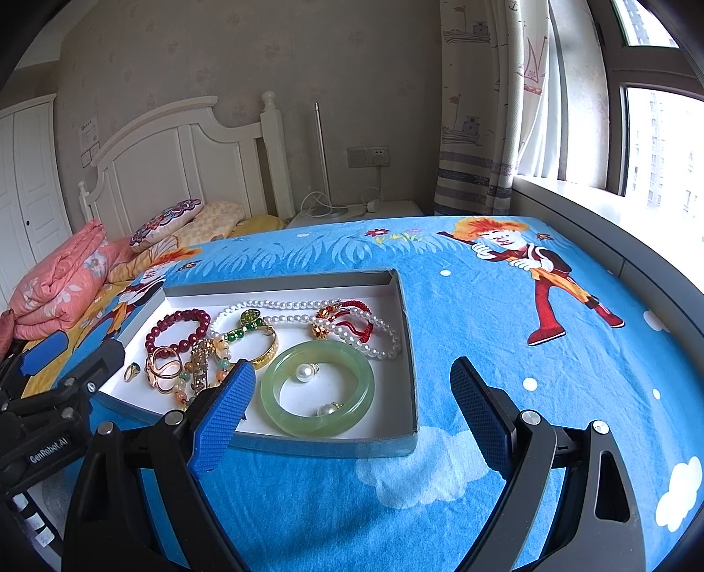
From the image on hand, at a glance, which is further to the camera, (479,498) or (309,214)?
(309,214)

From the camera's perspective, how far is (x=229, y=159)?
1001 mm

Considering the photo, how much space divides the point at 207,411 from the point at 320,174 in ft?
3.726

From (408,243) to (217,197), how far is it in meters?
1.074

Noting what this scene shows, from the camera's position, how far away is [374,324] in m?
0.233

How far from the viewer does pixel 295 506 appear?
114 millimetres

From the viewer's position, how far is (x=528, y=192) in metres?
0.507

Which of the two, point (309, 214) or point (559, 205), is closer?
point (559, 205)

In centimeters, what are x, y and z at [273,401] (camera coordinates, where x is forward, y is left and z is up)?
(15.8, 5.1, -7.0)

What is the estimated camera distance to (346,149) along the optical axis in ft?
3.325

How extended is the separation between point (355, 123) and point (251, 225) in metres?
0.593

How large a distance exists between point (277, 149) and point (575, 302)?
1.113 meters

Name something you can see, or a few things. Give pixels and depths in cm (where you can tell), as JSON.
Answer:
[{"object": "pearl necklace", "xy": [307, 304]}, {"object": "shallow grey tray", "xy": [407, 352], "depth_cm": 17.7}, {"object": "dark red bead bracelet", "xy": [178, 330]}, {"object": "small gold ring", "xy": [131, 372]}, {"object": "green jade bangle", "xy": [317, 387]}, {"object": "window sill", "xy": [616, 207]}]

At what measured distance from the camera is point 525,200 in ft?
1.724

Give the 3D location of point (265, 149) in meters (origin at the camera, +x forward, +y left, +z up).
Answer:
(0.993, 0.378, 0.599)

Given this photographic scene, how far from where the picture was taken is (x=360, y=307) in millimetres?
243

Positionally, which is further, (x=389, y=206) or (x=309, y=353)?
(x=389, y=206)

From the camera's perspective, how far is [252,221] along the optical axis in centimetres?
106.1
